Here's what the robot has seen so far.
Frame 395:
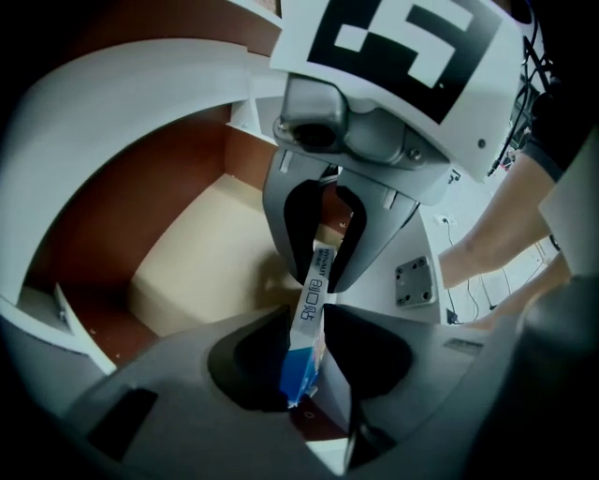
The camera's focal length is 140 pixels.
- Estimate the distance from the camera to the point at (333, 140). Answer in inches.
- 2.8 inches
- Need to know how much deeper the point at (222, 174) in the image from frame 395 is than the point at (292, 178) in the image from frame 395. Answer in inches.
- 5.2 inches
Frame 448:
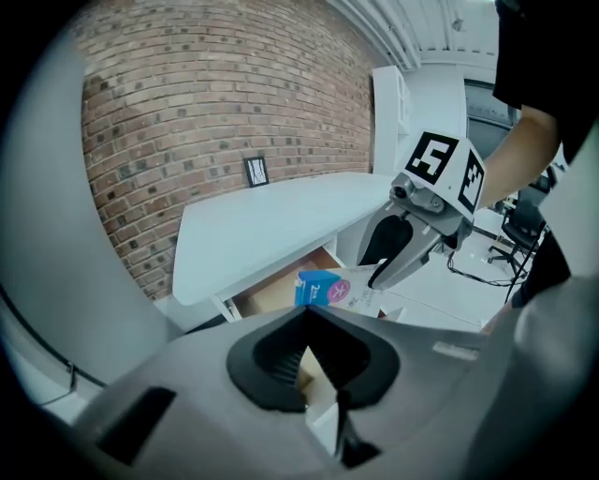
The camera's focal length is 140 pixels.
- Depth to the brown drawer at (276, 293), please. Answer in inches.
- 15.6 inches
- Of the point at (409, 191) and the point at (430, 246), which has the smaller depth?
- the point at (430, 246)
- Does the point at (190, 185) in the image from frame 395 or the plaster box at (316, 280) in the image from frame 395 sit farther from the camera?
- the point at (190, 185) in the image from frame 395
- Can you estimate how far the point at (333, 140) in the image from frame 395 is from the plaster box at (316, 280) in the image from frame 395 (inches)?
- 4.6 inches
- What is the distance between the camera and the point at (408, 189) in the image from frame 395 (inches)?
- 3.2 inches
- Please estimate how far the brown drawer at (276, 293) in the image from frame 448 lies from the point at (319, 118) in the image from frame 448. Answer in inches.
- 43.3 inches
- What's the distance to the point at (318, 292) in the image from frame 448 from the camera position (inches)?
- 5.6 inches
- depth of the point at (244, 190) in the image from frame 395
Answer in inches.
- 9.7 inches
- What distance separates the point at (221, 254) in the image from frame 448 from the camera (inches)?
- 7.7 inches
